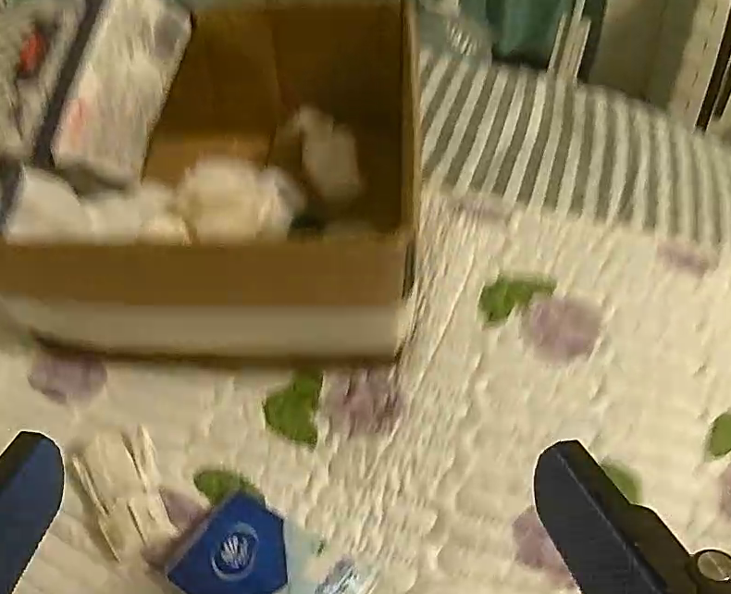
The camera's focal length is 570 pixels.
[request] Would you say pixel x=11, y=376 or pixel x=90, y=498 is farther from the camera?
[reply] That would be pixel x=11, y=376.
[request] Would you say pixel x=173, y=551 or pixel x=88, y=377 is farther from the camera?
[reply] That would be pixel x=88, y=377.
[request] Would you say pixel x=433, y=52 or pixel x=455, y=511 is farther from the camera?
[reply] That would be pixel x=433, y=52.
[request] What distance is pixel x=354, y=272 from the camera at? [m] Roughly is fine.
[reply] 0.22 metres.
